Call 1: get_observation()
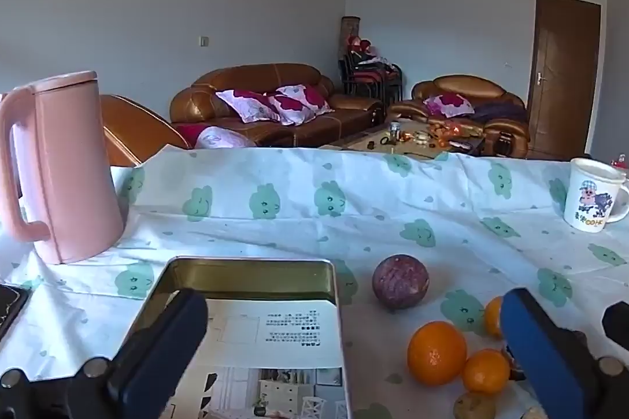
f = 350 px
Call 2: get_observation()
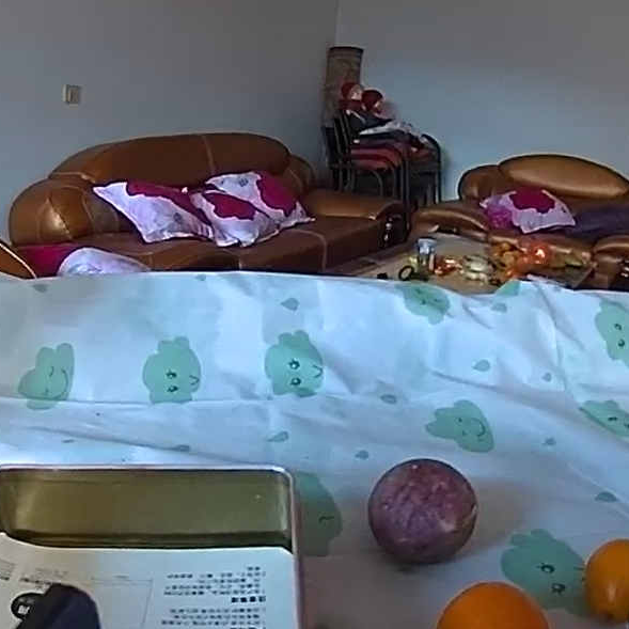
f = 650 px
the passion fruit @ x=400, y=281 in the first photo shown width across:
50 mm.
